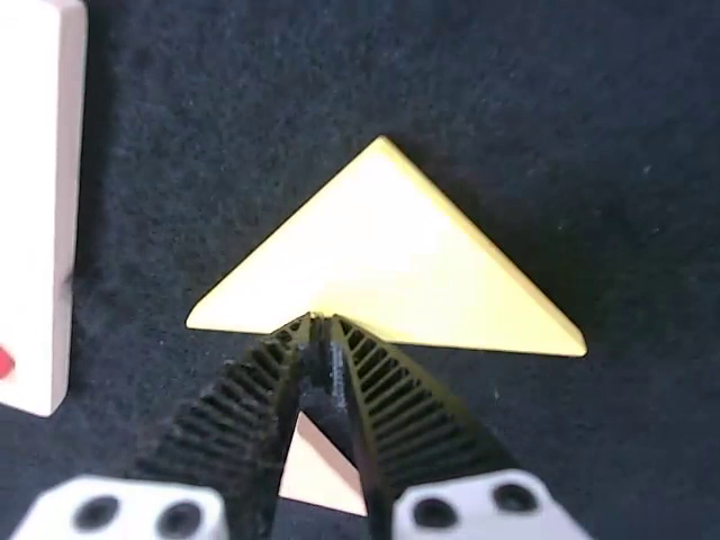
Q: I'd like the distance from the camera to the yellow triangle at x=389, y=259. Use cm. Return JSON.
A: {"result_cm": 10.9}
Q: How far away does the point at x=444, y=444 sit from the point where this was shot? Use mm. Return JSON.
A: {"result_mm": 87}
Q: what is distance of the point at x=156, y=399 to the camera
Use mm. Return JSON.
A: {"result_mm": 152}
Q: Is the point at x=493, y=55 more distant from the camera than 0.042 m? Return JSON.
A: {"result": true}
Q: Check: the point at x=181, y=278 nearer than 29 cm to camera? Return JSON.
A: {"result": true}
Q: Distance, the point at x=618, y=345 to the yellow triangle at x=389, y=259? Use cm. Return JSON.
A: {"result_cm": 6.3}
